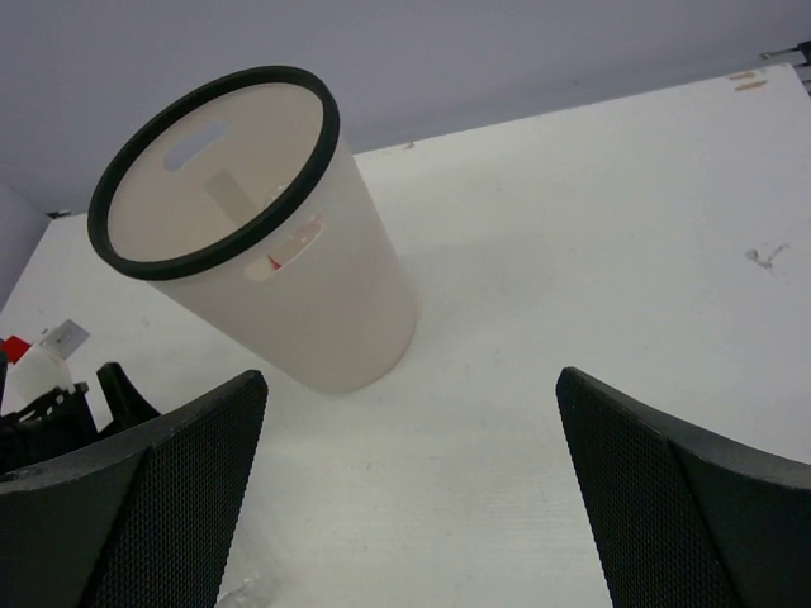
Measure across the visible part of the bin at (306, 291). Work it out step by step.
Real size: about 16.7 cm
Edges: (215, 326), (339, 123)
Apparent size = sqrt((339 - 215)^2 + (326 - 123)^2) = 238 px
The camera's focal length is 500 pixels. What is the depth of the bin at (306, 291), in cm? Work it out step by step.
Distance = focal length * real size / apparent size = 500 * 16.7 / 238 = 35.1 cm
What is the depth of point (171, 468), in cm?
9.2
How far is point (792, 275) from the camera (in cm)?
42.7
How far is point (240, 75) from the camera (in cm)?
39.1
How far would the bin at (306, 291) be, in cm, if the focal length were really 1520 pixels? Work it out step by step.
Distance = focal length * real size / apparent size = 1520 * 16.7 / 238 = 106.7 cm
